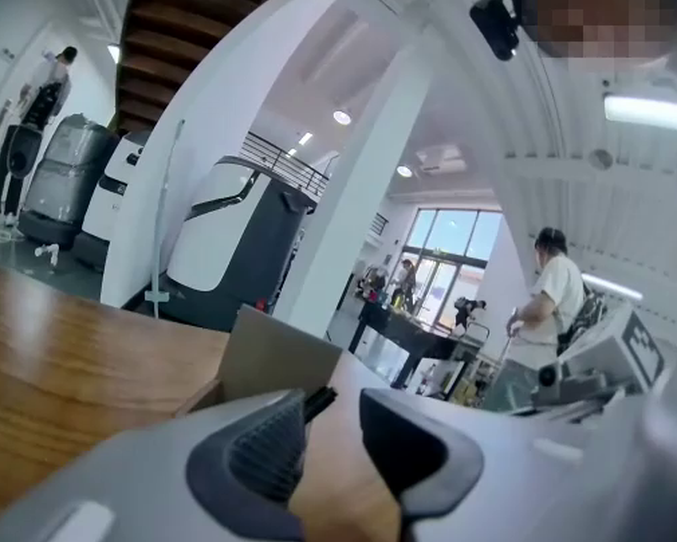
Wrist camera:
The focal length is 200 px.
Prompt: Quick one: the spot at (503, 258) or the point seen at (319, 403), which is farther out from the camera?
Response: spot at (503, 258)

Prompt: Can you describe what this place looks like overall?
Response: It is a bright indoor space with white walls, a slanted-looking white pillar and tall windows in the background. Large white and dark machines stand on the left, a few people are around the room, and a brown wooden surface is in the foreground. The wide-angle view makes everything look curved and tilted.

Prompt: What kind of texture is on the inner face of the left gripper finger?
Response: It has a dark, ridged texture.

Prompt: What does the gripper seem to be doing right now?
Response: Its open jaws are pointed toward a thin black object by a brown box, perhaps to pick it up or after letting it go.

